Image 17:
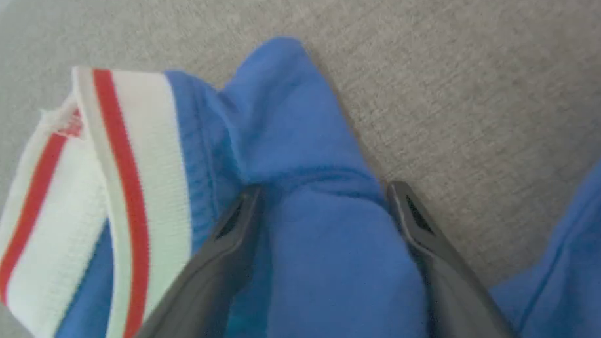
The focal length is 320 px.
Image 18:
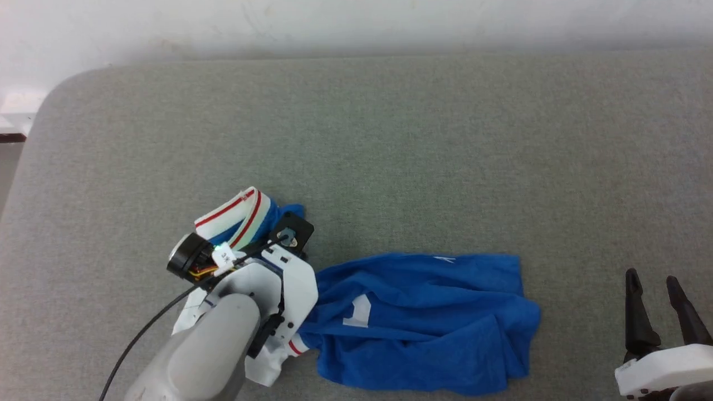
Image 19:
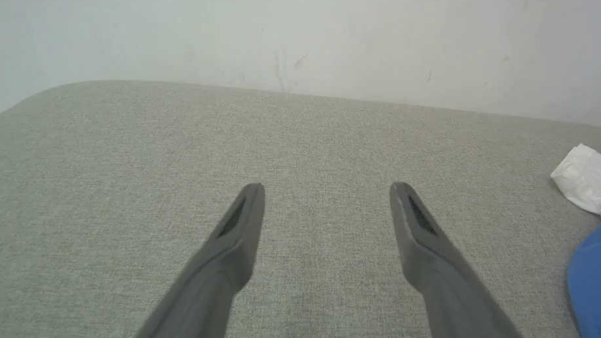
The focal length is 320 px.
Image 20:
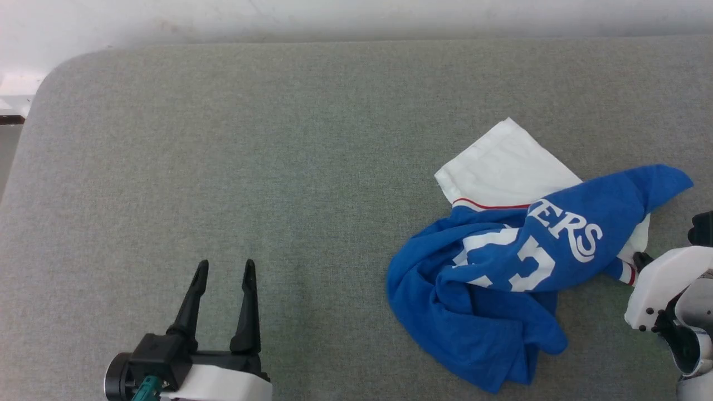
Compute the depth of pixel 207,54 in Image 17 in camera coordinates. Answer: ~5.2 inches
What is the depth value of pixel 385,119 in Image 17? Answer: ~3.8 inches
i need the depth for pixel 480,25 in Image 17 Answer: ~3.5 inches
